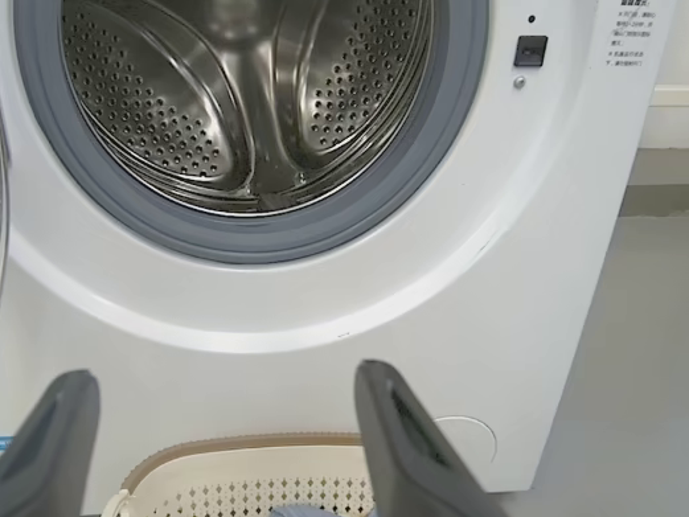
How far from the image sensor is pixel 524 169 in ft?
1.755

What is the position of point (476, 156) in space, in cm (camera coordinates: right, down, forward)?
(9.9, -7.8, 52.8)

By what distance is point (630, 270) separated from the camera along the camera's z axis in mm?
1209

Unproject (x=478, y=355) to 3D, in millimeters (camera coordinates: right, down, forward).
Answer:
(115, 87, 601)

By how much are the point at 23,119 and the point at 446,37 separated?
12.08 inches

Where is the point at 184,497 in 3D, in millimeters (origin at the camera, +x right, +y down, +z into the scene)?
(-143, 215, 565)

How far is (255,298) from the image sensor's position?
1.806 feet

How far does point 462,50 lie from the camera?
0.485 m

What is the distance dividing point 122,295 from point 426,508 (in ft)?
1.578

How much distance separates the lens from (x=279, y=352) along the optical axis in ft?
1.835

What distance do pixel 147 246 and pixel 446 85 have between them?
0.258 m

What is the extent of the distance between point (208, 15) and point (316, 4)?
0.399 feet

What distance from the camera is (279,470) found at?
0.590 metres

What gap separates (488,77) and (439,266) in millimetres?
155

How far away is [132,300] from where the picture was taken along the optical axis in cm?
52.5

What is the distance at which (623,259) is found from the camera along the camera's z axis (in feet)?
4.065

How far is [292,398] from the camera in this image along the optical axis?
1.926 ft

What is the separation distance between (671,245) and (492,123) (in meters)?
0.933
